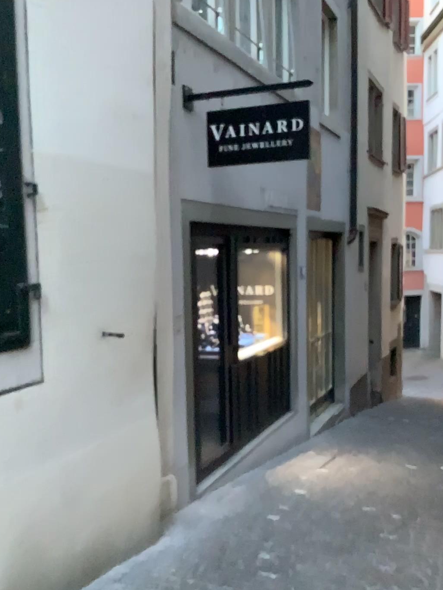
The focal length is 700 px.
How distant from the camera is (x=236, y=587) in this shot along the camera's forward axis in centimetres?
344

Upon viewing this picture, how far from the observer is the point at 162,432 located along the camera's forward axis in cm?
470

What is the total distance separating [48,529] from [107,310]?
109cm

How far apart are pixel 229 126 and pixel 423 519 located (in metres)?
3.08

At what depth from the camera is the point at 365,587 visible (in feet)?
11.7

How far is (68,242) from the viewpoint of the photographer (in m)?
3.18

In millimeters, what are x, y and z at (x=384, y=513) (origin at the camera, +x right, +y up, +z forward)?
(1161, -1554, 4921)

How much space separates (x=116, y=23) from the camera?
3517mm

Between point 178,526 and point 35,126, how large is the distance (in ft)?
8.80

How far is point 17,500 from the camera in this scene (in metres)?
2.85

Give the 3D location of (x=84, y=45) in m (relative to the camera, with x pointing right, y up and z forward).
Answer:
(-0.64, 1.16, 3.27)

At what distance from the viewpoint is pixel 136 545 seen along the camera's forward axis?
3.97 metres

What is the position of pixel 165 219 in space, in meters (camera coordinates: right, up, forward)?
(-0.38, 0.50, 4.67)

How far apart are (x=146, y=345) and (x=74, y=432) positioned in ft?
3.02

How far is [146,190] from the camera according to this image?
3908 mm

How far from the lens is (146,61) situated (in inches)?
152
